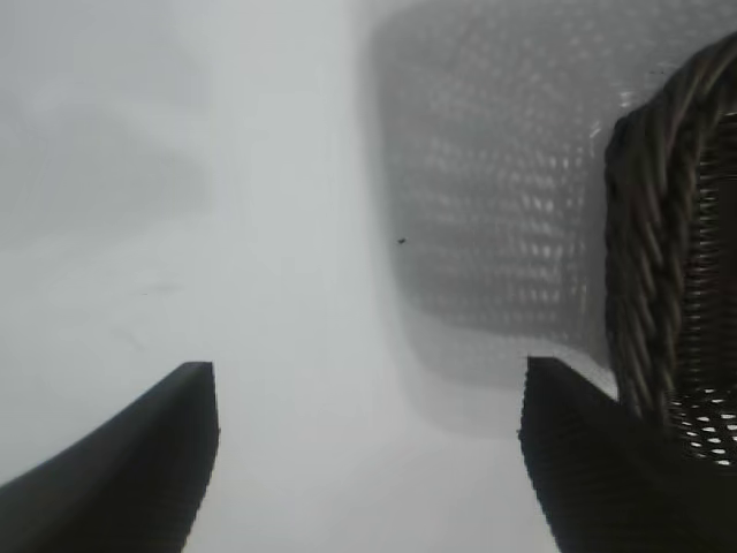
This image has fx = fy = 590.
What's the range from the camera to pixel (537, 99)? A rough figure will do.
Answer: 27cm
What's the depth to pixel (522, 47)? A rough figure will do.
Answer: 27cm
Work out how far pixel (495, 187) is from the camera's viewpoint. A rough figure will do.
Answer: 28cm
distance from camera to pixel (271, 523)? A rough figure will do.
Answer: 32cm
